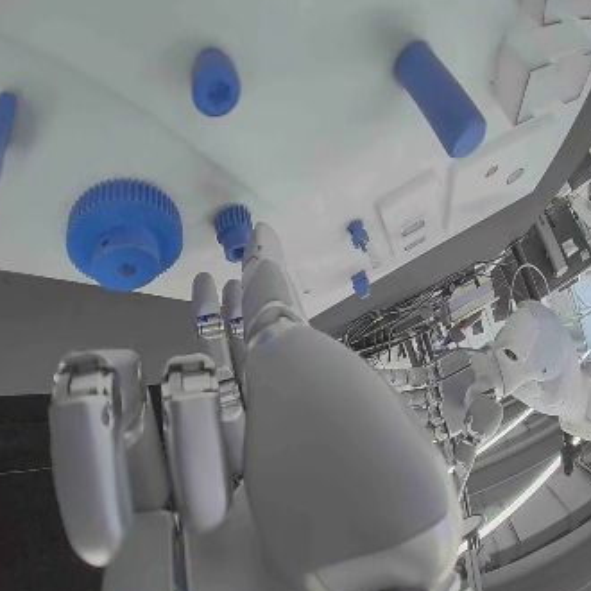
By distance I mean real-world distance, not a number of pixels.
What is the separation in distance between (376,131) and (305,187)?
0.158ft

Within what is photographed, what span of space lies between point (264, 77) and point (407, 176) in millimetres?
120

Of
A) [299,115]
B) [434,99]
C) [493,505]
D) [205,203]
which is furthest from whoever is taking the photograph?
[493,505]

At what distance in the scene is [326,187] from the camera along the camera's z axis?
145mm

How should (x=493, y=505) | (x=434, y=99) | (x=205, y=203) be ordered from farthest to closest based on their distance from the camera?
1. (x=493, y=505)
2. (x=205, y=203)
3. (x=434, y=99)

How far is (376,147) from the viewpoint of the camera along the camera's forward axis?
125mm

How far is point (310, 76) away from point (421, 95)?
0.137ft

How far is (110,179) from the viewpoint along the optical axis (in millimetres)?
86

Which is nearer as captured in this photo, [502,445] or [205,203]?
[205,203]

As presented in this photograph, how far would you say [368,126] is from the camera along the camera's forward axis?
4.33 inches

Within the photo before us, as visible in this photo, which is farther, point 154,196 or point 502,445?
point 502,445

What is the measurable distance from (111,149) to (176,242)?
5.3cm

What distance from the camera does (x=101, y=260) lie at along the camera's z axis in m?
0.095

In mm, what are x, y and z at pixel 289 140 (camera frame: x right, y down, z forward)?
(-3, -59, 107)

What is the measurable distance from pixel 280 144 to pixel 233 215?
4.3 cm

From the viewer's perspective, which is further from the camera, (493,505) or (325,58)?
(493,505)

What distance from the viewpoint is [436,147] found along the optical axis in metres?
0.135

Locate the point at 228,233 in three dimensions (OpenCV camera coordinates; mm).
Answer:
(-38, -28, 132)

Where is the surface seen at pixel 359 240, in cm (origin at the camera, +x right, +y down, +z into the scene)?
(5.1, -3.6, 19.2)

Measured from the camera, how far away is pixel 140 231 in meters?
0.102

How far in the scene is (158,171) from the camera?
9.5 centimetres

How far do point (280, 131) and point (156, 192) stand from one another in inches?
2.42

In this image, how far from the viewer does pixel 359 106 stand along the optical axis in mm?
98
